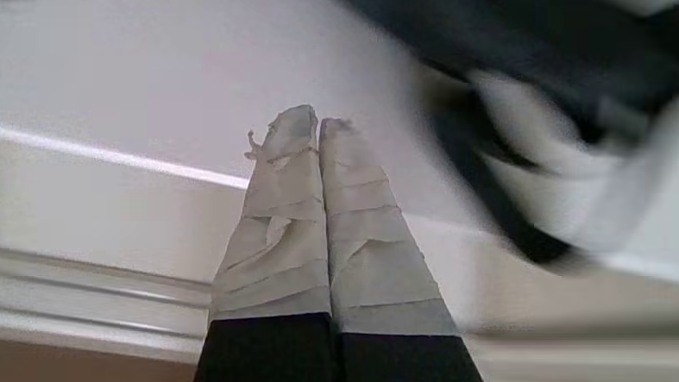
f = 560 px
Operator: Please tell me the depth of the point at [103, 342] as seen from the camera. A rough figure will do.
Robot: 64 centimetres
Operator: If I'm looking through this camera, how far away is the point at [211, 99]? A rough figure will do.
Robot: 34 centimetres
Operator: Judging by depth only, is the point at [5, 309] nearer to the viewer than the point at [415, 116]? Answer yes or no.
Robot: no
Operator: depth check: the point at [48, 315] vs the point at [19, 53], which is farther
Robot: the point at [48, 315]
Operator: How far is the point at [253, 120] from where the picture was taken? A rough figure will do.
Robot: 34 centimetres
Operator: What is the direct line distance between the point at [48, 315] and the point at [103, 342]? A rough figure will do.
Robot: 7 centimetres
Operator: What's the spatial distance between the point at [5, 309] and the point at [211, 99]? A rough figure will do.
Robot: 43 centimetres
